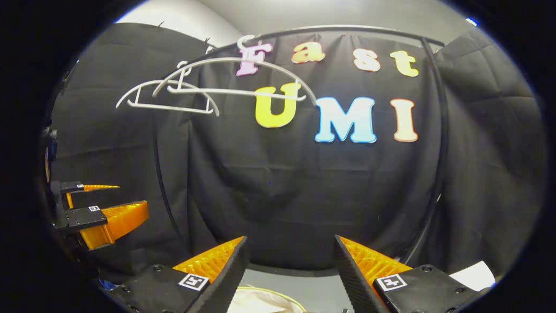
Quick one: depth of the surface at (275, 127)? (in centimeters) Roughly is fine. 98 centimeters, roughly.
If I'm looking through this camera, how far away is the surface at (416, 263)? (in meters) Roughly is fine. Its depth is about 0.70 meters.
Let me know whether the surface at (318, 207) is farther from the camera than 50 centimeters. Yes
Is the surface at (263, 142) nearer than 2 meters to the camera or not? Yes
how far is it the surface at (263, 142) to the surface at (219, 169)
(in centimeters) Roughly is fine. It comes to 34 centimeters.
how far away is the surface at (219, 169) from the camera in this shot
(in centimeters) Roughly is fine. Its depth is about 104 centimeters.
